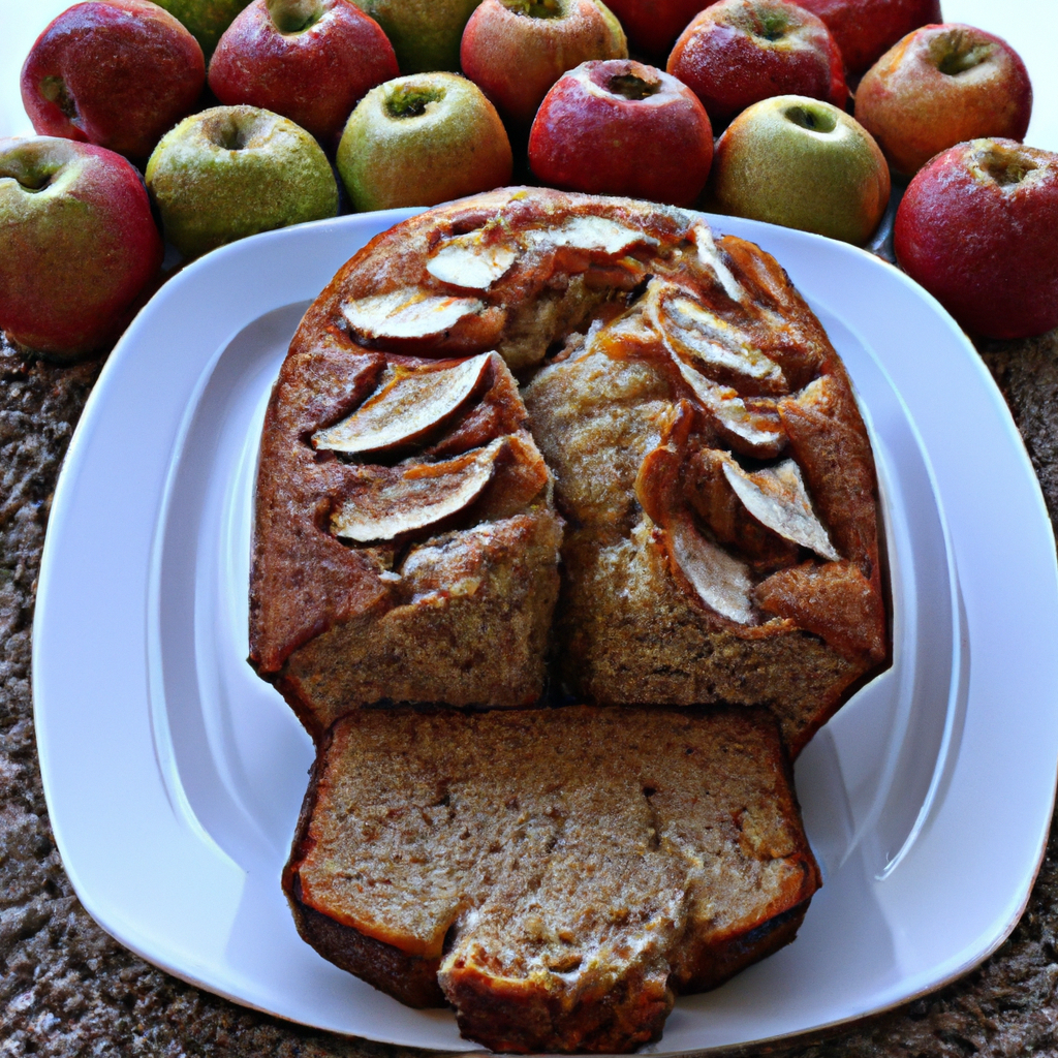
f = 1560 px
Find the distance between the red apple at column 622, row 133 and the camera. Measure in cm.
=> about 59.0 cm
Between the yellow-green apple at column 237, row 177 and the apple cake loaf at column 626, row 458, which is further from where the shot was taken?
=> the yellow-green apple
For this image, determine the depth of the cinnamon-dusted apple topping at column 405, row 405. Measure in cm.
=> about 47.1 cm
